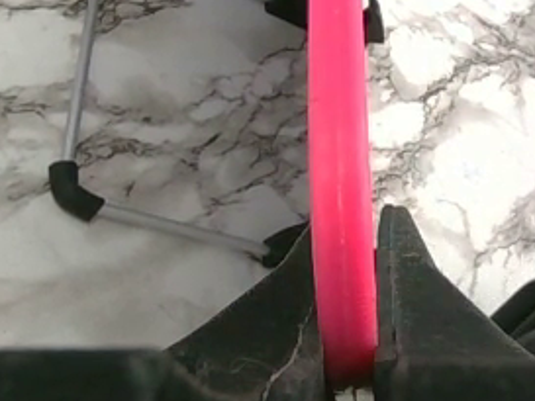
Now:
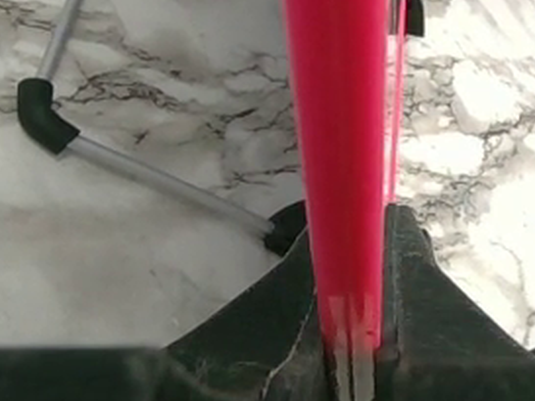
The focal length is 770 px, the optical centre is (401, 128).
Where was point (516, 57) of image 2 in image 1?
[446, 8]
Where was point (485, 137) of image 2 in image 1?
[424, 100]
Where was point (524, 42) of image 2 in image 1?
out of view
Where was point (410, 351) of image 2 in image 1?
on the gripper
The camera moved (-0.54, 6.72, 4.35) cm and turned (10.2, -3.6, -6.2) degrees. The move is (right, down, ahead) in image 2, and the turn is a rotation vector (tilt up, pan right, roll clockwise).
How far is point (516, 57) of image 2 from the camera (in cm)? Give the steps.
Match in image 1: (446, 8)
Lens distortion: small
With the camera's turn undone = (446, 8) rotated by (-10.2, 3.6, 6.2) degrees = (499, 154)
Disparity in y = 154 − 57 = 97 px
Pixels from centre = 154 − 128 = 26 px
Depth = (focal length × move down − pixels from centre × move ahead) / disparity = (770 × 6.72 − 26 × 4.35) / 97 = (5174.4 − 113.1) / 97 = 5061.3 / 97 = 52.2 cm
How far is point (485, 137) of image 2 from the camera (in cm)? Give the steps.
Match in image 1: (424, 100)
Lens distortion: small
With the camera's turn undone = (424, 100) rotated by (-10.2, 3.6, 6.2) degrees = (469, 243)
Disparity in y = 243 − 137 = 106 px
Pixels from centre = 243 − 128 = 115 px
Depth = (focal length × move down − pixels from centre × move ahead) / disparity = (770 × 6.72 − 115 × 4.35) / 106 = (5174.4 − 500.25) / 106 = 4674.15 / 106 = 44.1 cm
